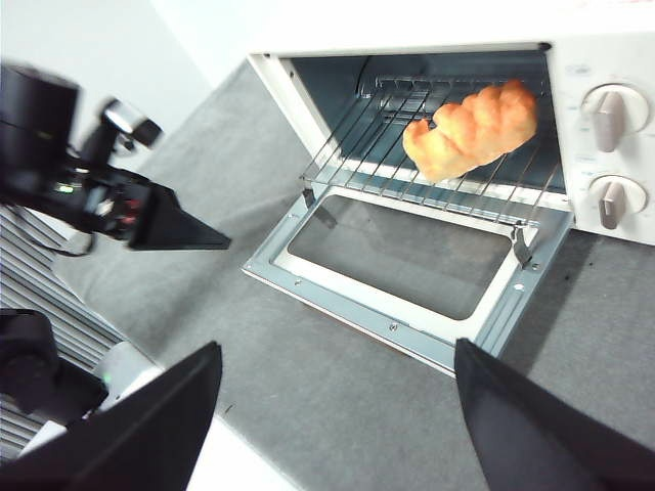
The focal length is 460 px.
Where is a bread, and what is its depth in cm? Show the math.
Location: (481, 128)
Edge pixels: (461, 105), (486, 163)
Apparent span = sqrt((486 - 461)**2 + (163 - 105)**2) = 63 px
Physical span ~ 5.2 cm
Depth = focal length * physical span / apparent span = 460 * 5.2 / 63 = 38.0 cm
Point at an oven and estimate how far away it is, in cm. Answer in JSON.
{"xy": [422, 263], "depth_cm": 46.0}
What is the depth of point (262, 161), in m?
0.71
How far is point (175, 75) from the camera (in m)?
1.54
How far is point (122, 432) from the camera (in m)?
0.08
